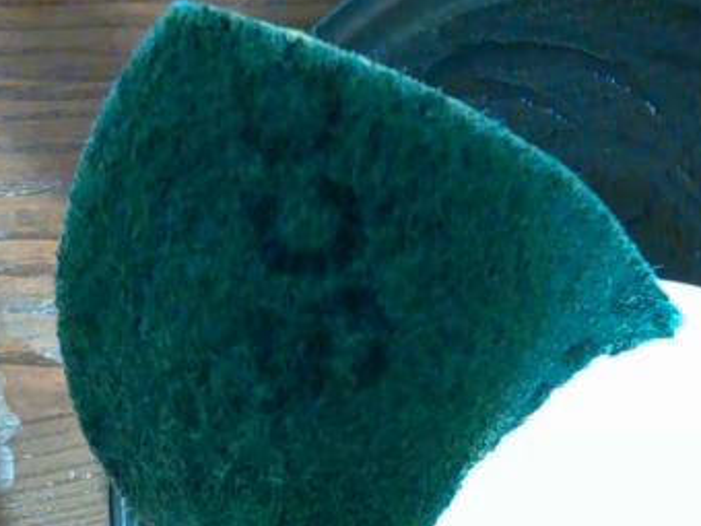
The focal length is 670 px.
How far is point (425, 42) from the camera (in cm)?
20.7
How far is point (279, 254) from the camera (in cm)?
6.4
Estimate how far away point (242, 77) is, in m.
0.064
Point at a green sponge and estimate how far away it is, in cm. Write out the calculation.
Pixel: (349, 273)
Endpoints: (125, 494), (474, 113)
Apparent size = sqrt((474 - 125)**2 + (494 - 113)**2) = 517 px
Actual size ~ 5.3 cm
Distance = focal length * actual size / apparent size = 670 * 5.3 / 517 = 6.9 cm
